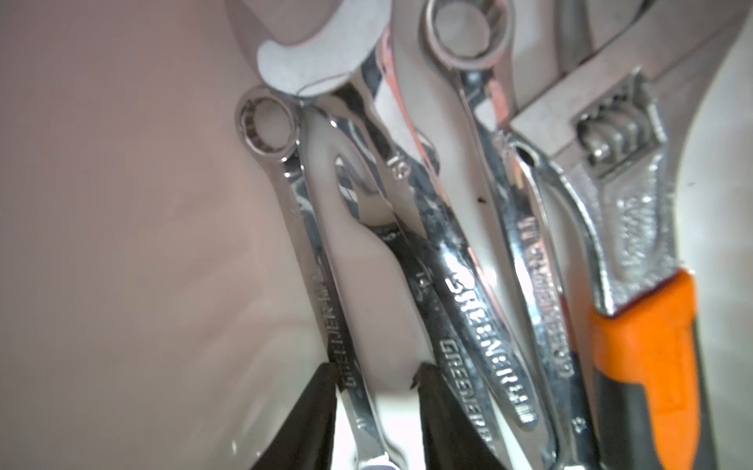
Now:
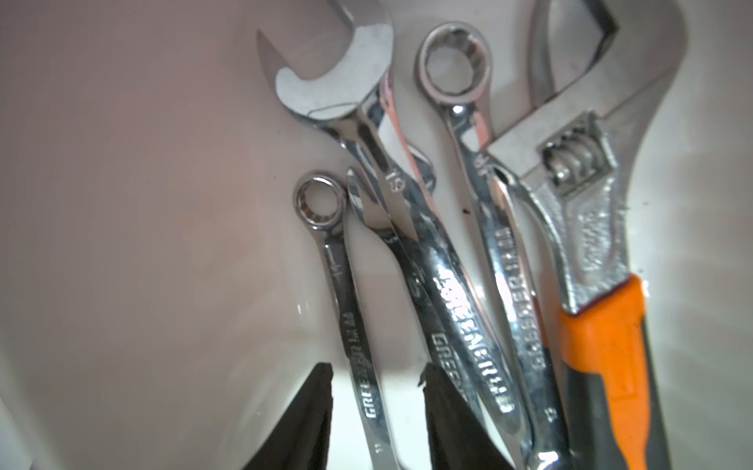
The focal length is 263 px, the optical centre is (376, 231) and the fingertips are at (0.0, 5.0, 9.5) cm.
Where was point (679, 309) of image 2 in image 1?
[731, 306]
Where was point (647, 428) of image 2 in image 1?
[695, 443]
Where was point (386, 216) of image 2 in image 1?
[388, 210]
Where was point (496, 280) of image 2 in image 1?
[518, 279]
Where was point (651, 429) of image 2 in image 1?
[699, 443]
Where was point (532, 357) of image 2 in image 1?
[560, 364]
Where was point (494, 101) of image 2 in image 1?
[516, 66]
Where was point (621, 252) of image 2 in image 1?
[669, 242]
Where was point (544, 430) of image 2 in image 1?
[571, 442]
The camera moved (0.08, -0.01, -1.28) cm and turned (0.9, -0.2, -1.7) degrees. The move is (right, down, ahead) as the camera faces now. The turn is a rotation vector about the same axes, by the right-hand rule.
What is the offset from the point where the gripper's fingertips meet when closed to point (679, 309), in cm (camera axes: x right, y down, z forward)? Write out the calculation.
Match in image 1: (731, 306)
Lens distortion: small
Corrected for the turn = (731, 306) rotated by (-0.9, 0.2, 1.7) degrees = (733, 321)
Parallax in x = 733 − 679 = 54 px
Pixels from centre = 733 − 376 = 357 px
Depth = (focal length × move right − pixels from centre × move ahead) ÷ parallax = (263 × 0.08 − 357 × (-1.28)) ÷ 54 = (21.04 − (-456.96)) ÷ 54 = 478 ÷ 54 = 8.9 cm
Right of the camera = (x − centre x) × depth ÷ focal length = (679 − 376) × 8.9 ÷ 263 = 10.3 cm
Down from the camera = (y − centre y) × depth ÷ focal length = (309 − 231) × 8.9 ÷ 263 = 2.6 cm
From the fingertips = (right, down, depth) − fingertips = (10.3, 2.6, 8.9) − (0.0, 5.0, 9.5) = (10.3, -2.4, -0.6) cm
Between the fingers? no
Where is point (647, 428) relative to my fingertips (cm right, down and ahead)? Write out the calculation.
Match in image 1: (695, 443)
Lens distortion: small
Corrected for the turn = (695, 443) rotated by (-0.9, 0.2, 1.7) degrees = (695, 460)
Parallax in x = 695 − 647 = 48 px
Pixels from centre = 695 − 376 = 319 px
Depth = (focal length × move right − pixels from centre × move ahead) ÷ parallax = (263 × 0.08 − 319 × (-1.28)) ÷ 48 = (21.04 − (-408.32)) ÷ 48 = 429.36 ÷ 48 = 8.9 cm
Right of the camera ≈ 9.2 cm
Down from the camera ≈ 6.3 cm
From the fingertips = (right, down, depth) − fingertips = (9.2, 6.3, 8.9) − (0.0, 5.0, 9.5) = (9.2, 1.3, -0.6) cm
Between the fingers? no
